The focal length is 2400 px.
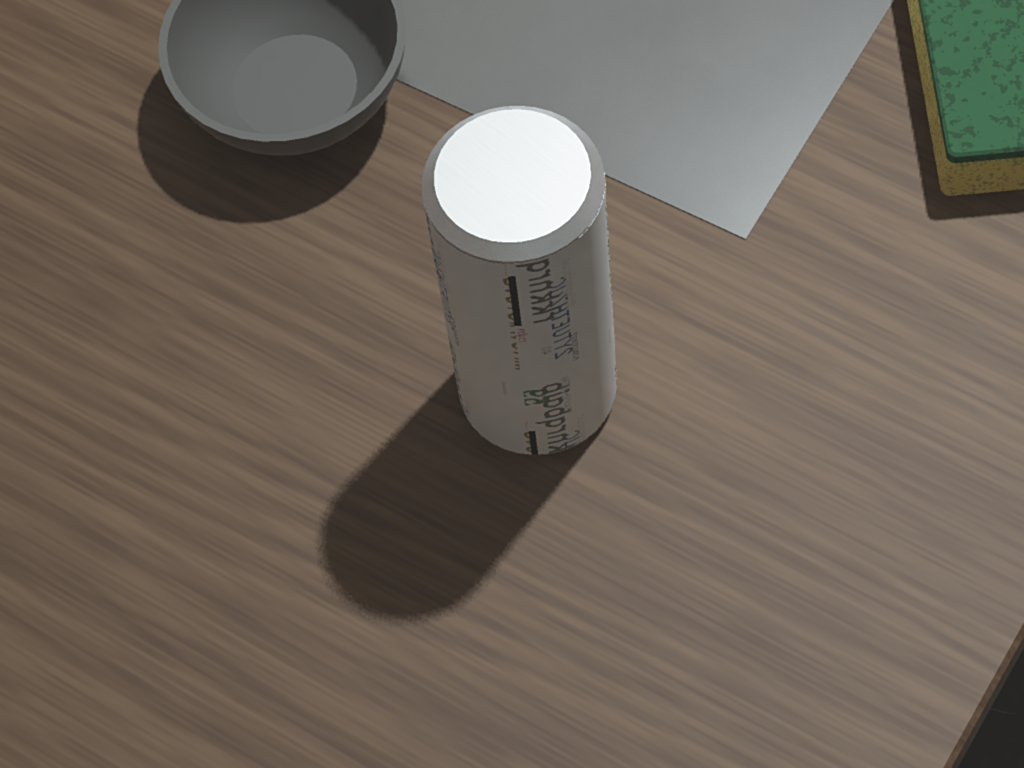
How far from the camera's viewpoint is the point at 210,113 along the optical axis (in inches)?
33.44

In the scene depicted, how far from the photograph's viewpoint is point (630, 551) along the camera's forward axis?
77.6 cm

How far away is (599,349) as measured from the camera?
749 millimetres

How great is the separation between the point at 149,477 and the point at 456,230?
176 millimetres

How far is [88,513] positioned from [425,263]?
0.472ft

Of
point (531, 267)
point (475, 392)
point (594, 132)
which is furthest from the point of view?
point (594, 132)

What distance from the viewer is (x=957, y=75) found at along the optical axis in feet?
2.69

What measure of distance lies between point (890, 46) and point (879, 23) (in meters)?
0.01

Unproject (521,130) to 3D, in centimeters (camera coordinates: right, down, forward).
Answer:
(0.3, -7.3, 69.4)

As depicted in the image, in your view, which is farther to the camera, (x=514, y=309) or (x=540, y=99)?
(x=540, y=99)

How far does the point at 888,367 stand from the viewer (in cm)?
80.1

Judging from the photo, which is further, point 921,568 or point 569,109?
point 569,109

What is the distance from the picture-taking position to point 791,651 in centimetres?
75.7

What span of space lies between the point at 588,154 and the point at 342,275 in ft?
0.55

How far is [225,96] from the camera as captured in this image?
2.827 feet

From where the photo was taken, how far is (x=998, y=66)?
820 mm

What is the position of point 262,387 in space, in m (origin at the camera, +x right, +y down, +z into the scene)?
(-0.085, 0.001, 0.813)

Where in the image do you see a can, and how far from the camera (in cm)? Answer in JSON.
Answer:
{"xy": [524, 276], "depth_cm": 68.6}
